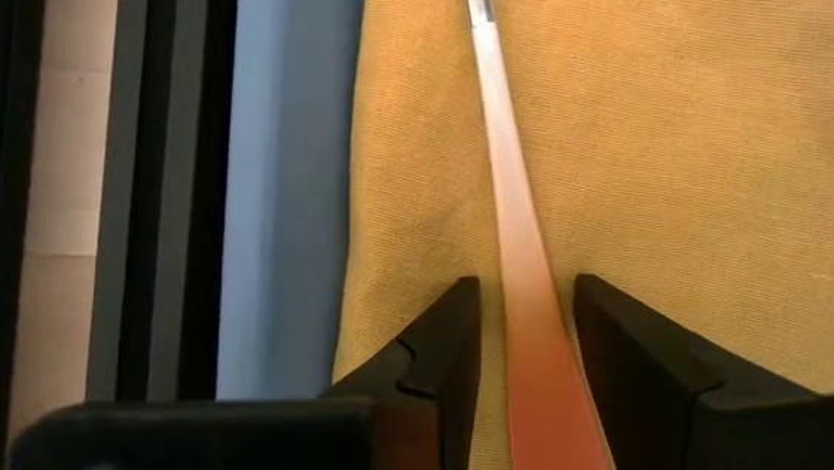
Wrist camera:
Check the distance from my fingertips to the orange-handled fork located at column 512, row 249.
About 0.6 in.
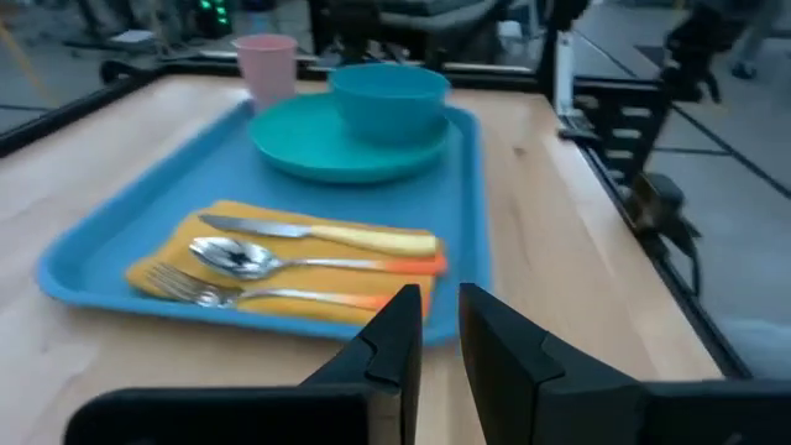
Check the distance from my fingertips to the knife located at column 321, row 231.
About 10.1 in.
